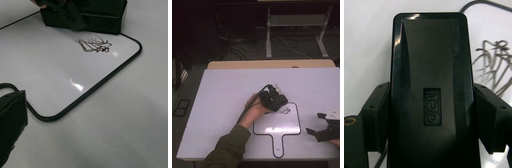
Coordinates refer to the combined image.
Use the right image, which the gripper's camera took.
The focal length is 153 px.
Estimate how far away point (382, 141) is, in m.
0.071
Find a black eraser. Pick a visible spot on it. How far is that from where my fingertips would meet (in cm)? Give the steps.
Where the fingertips would meet: pixel (429, 94), depth ≈ 11.4 cm
Black eraser: pixel (431, 87), depth ≈ 7.9 cm
Forward = object depth − fingertip depth = 7.9 − 11.4 = -3.5 cm
Right of the fingertips ≈ -0.2 cm
Down from the fingertips ≈ -0.6 cm
Total distance = √(forward² + right² + down²) = √((-3.5)² + (-0.2)² + (-0.6)²) = 3.6 cm
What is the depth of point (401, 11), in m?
0.146
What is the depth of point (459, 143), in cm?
7.1
